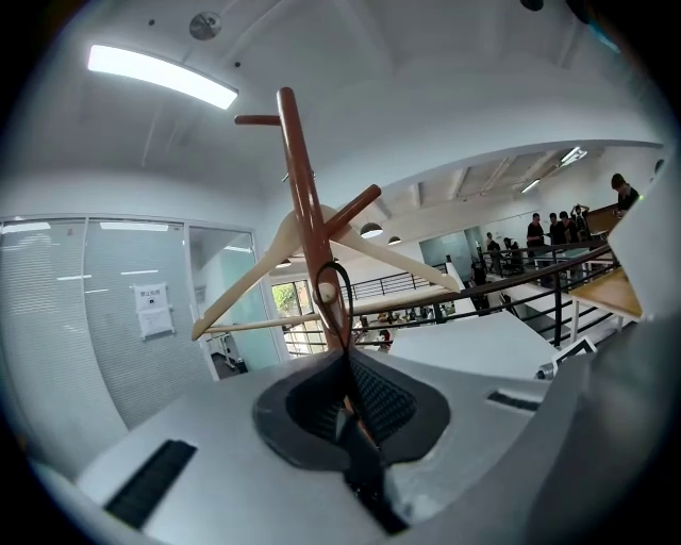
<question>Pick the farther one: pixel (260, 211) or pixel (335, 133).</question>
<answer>pixel (260, 211)</answer>
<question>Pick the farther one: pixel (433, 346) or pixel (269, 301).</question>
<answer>pixel (269, 301)</answer>
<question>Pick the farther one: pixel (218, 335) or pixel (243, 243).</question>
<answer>pixel (218, 335)</answer>
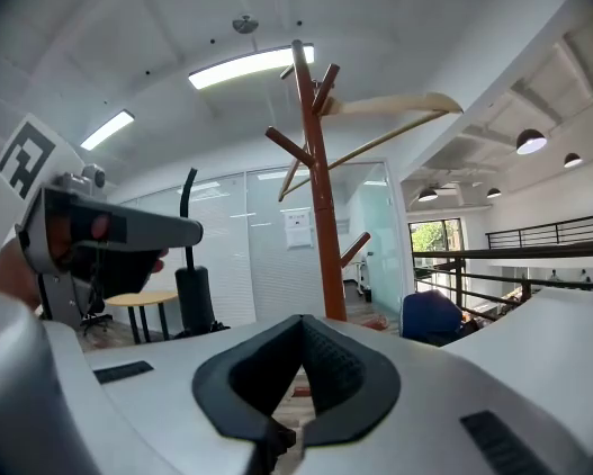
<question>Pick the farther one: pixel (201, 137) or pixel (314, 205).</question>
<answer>pixel (201, 137)</answer>
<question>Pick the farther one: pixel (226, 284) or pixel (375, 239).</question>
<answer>pixel (375, 239)</answer>
